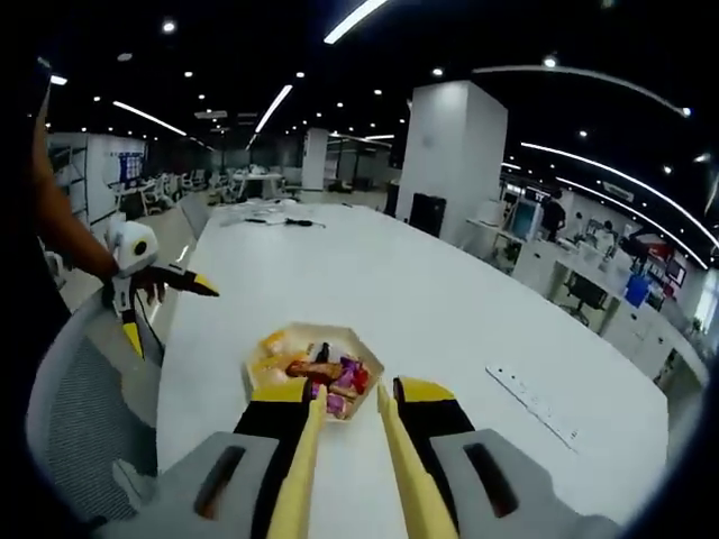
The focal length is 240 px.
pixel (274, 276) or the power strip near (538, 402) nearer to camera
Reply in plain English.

Between pixel (274, 276) and the power strip near (538, 402), the one that comes first in depth is the power strip near (538, 402).

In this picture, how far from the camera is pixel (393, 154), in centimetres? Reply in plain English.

Relative to the camera, pixel (393, 154) sits at a depth of 346.2 cm.

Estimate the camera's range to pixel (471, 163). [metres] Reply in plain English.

Looking through the camera, pixel (471, 163) is about 2.444 m away.

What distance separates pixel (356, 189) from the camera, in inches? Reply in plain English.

Looking through the camera, pixel (356, 189) is about 233.7 in away.

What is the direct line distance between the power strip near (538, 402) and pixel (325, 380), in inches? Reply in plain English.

In the real scene, the power strip near (538, 402) and pixel (325, 380) are separated by 16.3 in, point to point.

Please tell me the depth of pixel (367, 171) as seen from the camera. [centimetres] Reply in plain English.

Along the camera's viewing axis, pixel (367, 171) is 570.4 cm out.

